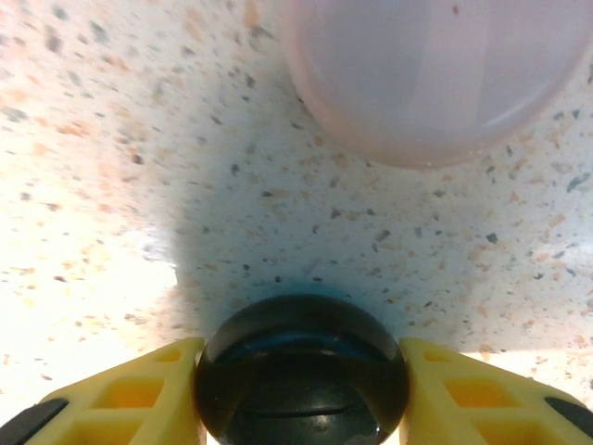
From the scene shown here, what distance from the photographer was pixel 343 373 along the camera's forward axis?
7.2 cm

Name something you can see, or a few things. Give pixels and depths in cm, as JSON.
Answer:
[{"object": "round black charging case", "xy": [301, 366], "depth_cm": 7.2}, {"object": "pale pink case", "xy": [436, 74], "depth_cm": 5.4}]

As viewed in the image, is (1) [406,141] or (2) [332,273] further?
(2) [332,273]

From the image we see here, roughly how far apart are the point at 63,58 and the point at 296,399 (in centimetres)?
8.5

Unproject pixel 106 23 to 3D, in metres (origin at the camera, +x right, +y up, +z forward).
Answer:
(-0.038, 0.040, 0.071)

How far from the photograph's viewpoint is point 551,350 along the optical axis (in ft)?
0.32

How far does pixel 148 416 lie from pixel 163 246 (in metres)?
0.04

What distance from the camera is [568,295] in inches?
3.57

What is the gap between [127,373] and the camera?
0.07 meters

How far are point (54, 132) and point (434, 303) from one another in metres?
0.10

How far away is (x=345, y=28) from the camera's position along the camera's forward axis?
54mm

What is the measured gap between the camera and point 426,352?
81mm

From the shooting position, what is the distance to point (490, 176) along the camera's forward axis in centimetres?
8.0

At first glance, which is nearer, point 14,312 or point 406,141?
point 406,141

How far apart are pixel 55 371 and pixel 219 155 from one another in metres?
0.08

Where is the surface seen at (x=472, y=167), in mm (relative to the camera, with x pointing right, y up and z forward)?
(38, 13, 79)

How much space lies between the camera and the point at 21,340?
3.99 inches

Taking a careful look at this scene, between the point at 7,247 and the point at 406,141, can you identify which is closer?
the point at 406,141
